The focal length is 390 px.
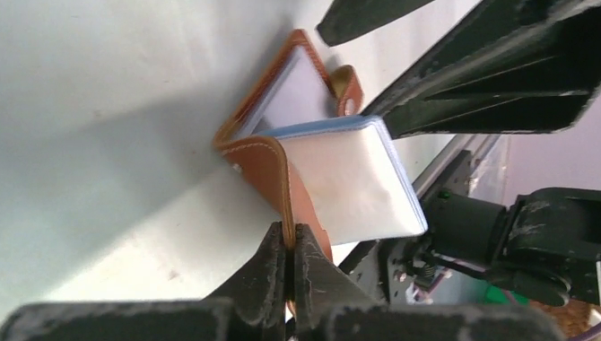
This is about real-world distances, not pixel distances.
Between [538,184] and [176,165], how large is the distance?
0.648 meters

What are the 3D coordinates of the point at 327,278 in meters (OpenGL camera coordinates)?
(0.006, -0.025, -0.089)

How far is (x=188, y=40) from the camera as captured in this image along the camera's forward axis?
0.153 meters

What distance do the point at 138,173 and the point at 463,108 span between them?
12.7 centimetres

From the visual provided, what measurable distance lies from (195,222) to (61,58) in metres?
0.083

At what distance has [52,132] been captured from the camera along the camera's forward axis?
0.121 metres

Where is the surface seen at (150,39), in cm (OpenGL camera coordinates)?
(-5.5, 4.8, -14.0)

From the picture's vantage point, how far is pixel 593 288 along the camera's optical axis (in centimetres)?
27.9

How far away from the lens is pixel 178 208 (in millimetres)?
163

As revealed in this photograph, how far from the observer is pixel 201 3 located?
15.4 cm

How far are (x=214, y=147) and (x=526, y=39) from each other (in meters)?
0.122

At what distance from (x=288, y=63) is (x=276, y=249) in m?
0.110

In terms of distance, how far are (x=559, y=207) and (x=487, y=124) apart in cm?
21.2

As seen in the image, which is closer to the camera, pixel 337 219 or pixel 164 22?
pixel 164 22

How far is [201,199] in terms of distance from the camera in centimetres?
17.1

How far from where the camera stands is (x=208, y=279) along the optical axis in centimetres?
18.4

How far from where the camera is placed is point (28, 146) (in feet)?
0.382

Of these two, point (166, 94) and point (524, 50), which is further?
point (166, 94)

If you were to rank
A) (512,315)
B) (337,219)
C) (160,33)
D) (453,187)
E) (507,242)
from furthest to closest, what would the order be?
(453,187), (507,242), (337,219), (160,33), (512,315)

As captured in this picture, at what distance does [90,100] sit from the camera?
0.420 feet

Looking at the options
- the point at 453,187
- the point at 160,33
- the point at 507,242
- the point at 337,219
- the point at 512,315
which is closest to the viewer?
the point at 512,315

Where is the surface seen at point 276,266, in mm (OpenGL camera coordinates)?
(-6, -25, -98)

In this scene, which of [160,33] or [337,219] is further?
[337,219]
